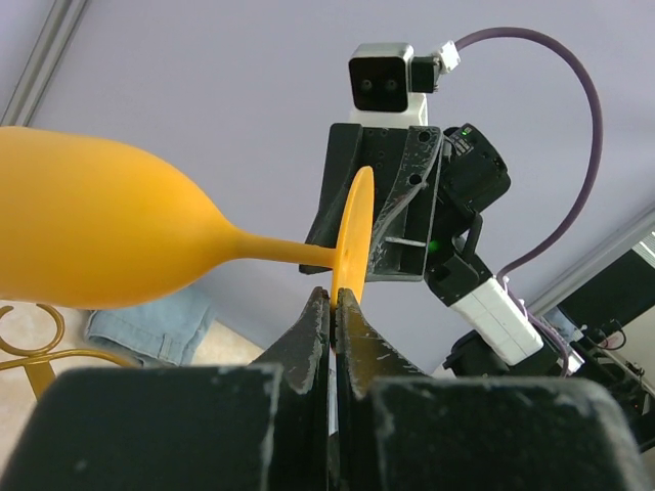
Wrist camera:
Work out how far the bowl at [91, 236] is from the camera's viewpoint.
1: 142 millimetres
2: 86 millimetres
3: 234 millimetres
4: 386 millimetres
1
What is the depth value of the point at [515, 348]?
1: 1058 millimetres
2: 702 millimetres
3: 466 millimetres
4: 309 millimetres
3
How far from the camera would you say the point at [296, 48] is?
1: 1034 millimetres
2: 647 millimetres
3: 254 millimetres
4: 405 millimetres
2
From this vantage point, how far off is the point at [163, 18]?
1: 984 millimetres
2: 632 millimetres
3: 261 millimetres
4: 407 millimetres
2
